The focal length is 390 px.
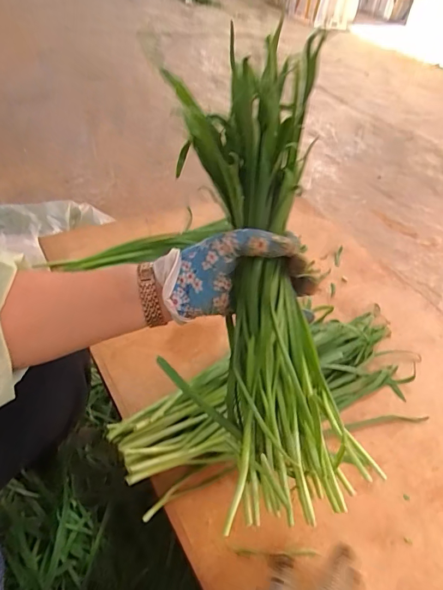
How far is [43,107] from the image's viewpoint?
5.877 ft

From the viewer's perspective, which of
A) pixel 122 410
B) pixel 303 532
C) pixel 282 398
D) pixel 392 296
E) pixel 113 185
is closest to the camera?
pixel 282 398

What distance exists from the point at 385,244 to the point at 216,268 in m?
1.359

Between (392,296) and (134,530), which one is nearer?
(134,530)

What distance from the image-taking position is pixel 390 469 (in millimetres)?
505

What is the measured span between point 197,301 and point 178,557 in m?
0.410

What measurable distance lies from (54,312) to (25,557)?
37.5cm

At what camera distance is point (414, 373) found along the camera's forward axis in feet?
2.042

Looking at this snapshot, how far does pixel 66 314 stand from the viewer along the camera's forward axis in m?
0.349

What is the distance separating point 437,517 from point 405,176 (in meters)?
1.788

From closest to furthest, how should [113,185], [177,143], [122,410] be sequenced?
1. [122,410]
2. [113,185]
3. [177,143]

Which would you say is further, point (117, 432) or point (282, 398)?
point (117, 432)

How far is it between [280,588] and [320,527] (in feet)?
0.382

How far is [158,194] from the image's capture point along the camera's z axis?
4.774ft

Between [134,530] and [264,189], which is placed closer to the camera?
[264,189]

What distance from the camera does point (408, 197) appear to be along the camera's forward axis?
180.8 centimetres

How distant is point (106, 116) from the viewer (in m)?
1.797

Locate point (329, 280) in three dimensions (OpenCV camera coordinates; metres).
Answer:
(0.210, -0.028, 0.755)

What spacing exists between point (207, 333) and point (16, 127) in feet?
4.950

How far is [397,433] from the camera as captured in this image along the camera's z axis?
0.542 m

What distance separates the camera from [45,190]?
4.650ft

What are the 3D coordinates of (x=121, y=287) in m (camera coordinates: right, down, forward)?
(-0.090, -0.007, 0.352)

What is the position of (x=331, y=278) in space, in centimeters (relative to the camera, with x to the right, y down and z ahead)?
(21.3, -3.2, 75.7)
